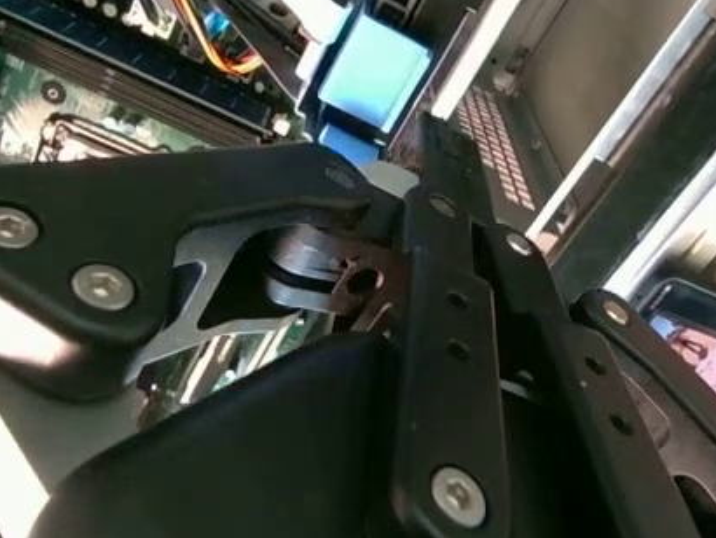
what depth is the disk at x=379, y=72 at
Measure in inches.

7.1 in

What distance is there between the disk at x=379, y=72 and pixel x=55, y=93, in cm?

22.1 cm

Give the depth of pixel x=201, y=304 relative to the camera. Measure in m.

0.102 m

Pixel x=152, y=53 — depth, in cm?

31.1 cm

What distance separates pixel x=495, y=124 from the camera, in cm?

29.1 cm

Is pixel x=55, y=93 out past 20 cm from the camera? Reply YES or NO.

YES

